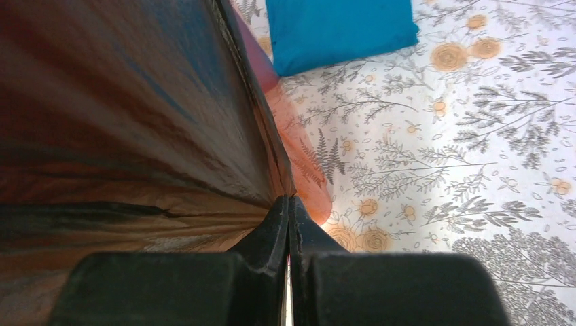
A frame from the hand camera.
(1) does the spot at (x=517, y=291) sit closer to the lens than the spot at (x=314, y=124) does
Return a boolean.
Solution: True
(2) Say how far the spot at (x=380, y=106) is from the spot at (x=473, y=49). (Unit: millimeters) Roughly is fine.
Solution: 127 millimetres.
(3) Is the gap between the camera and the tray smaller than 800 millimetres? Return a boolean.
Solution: Not in this picture.
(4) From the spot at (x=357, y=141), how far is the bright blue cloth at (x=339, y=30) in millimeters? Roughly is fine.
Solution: 155 millimetres.
